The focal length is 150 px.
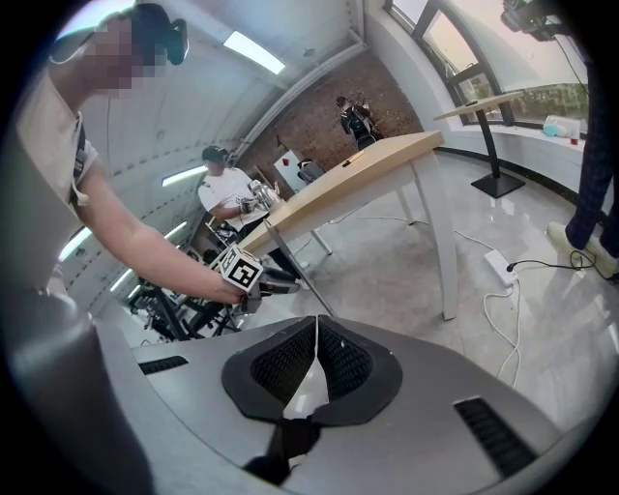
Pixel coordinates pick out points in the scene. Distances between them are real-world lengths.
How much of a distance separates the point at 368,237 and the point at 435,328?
1.03 m

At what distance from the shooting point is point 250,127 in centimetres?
275.2

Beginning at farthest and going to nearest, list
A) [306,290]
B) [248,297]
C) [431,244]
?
[306,290] > [431,244] > [248,297]

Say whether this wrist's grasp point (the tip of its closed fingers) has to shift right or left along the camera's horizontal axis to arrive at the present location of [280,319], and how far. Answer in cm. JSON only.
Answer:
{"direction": "left", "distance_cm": 32.4}

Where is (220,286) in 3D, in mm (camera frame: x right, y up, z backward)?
(-207, -85, -277)

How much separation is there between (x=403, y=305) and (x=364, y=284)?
33.6 cm

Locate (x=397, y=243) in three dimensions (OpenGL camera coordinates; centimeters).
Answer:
(66.4, 3.4, -109.6)

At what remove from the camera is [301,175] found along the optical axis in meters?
2.42

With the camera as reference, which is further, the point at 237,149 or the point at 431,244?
the point at 237,149

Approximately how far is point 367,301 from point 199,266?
0.89m

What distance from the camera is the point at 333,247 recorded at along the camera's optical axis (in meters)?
1.70

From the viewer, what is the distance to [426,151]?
0.605 feet

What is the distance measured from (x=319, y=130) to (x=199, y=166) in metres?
2.61

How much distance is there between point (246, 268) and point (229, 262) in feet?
0.13

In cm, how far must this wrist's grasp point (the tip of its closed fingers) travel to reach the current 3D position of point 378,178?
26.6

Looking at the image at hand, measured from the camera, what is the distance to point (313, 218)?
343 millimetres

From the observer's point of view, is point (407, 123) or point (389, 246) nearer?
point (389, 246)

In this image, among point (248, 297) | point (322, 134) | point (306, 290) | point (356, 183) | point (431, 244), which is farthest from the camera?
point (322, 134)

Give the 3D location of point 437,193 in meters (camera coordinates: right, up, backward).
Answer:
(0.263, 0.116, -0.252)

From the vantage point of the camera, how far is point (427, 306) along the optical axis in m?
0.61

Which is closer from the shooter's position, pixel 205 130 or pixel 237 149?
pixel 205 130

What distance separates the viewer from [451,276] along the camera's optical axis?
365 millimetres

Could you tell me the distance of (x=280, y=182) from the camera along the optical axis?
353.8 centimetres

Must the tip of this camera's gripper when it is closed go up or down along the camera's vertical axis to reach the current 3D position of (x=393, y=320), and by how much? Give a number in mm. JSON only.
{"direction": "down", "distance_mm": 335}

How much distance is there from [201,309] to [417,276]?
2051 mm

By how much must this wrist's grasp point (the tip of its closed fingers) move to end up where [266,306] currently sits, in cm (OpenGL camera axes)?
(-56.4, -63.6, -146.7)

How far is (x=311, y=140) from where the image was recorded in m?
2.79
